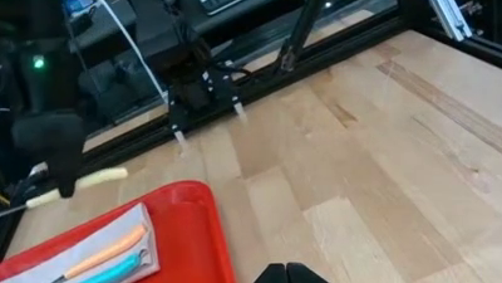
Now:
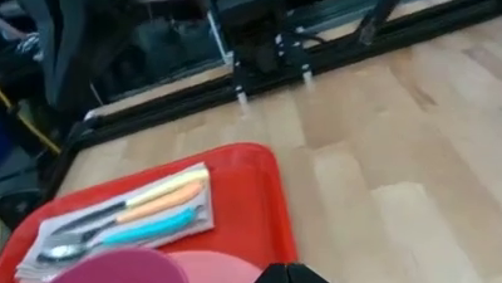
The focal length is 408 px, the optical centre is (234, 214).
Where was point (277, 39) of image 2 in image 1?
[205, 76]
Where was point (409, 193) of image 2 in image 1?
[338, 209]
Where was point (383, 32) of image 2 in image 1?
[302, 57]
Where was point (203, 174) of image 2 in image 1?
[145, 217]
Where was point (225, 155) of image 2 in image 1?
[165, 195]
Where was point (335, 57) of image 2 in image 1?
[262, 86]
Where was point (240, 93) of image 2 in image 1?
[176, 132]
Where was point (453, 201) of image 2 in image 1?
[377, 212]
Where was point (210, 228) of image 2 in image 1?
[155, 271]
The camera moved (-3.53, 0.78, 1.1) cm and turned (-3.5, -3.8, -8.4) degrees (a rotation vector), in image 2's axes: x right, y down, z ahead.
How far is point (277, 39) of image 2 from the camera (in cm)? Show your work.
In image 1: (205, 76)
Lens distortion: small
With the camera's turn undone = (205, 76) rotated by (3.5, 3.8, 8.4) degrees = (254, 47)
Shift in x = 254 - 277 = -23 px
Pixels from centre = 254 - 234 = 20 px
Depth = (focal length * move right - pixels from centre * move ahead) / shift = (408 * (-3.53) - 20 * 1.1) / (-23) = (-1440.24 - 22) / (-23) = -1462.24 / (-23) = 63.6 cm
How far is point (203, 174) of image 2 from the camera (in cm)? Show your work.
In image 1: (145, 217)
Lens distortion: small
With the camera's turn undone = (145, 217) rotated by (3.5, 3.8, 8.4) degrees = (175, 181)
Shift in x = 175 - 203 = -28 px
Pixels from centre = 175 - 234 = -59 px
Depth = (focal length * move right - pixels from centre * move ahead) / shift = (408 * (-3.53) - (-59) * 1.1) / (-28) = (-1440.24 - (-64.9)) / (-28) = -1375.34 / (-28) = 49.1 cm
